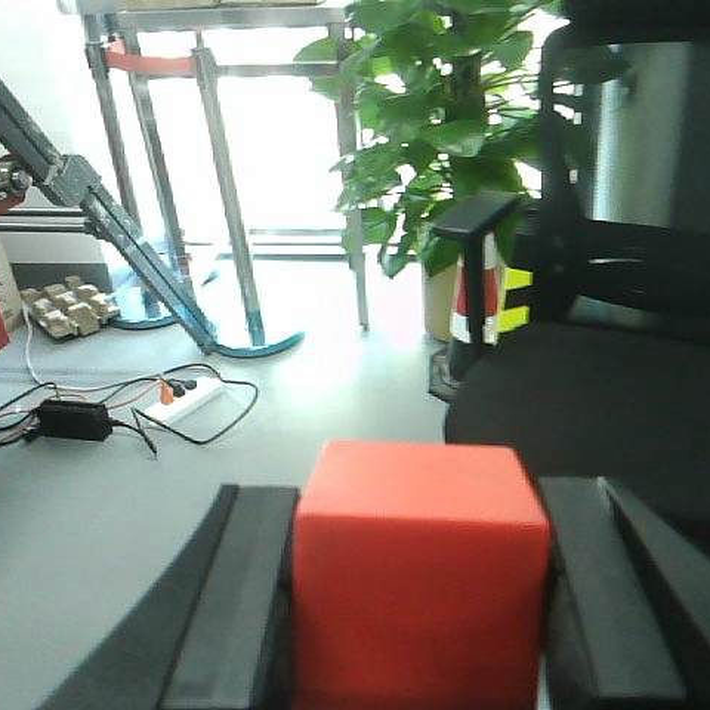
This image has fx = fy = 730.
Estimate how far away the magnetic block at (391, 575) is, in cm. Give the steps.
Actual size ≈ 3.1 cm
Edge pixels: (293, 575), (545, 575)
Size in the image = 545 - 293 = 252 px
Distance = focal length * actual size / size in the image = 730 * 3.1 / 252 = 9.0 cm
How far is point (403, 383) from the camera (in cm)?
200.9
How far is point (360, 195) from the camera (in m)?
1.940
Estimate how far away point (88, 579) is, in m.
1.428
